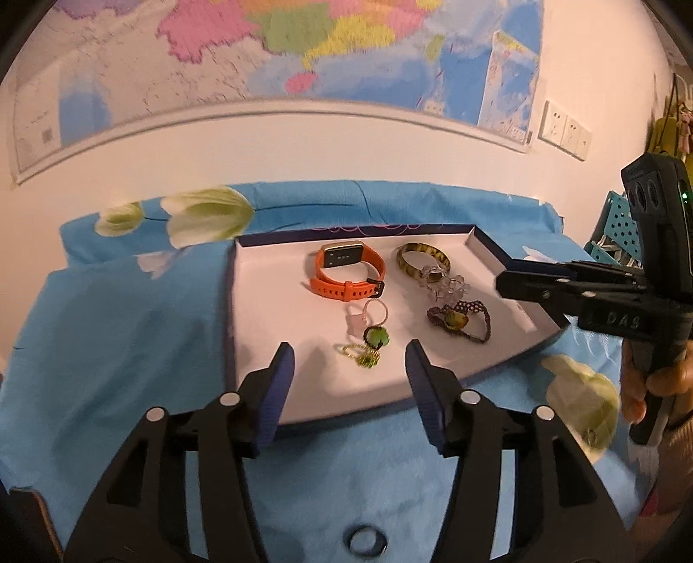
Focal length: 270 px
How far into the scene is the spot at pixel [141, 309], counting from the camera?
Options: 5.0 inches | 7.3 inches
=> 7.3 inches
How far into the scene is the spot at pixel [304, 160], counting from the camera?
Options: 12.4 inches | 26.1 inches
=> 12.4 inches
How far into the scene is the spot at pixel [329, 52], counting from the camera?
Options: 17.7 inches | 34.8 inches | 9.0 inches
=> 9.0 inches
